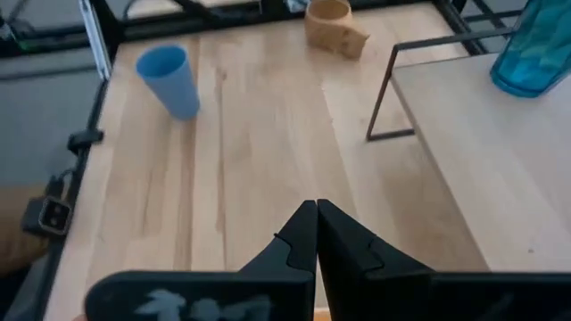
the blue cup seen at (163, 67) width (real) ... 68 mm
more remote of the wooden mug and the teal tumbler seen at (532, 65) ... the wooden mug
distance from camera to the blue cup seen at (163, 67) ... 478 mm
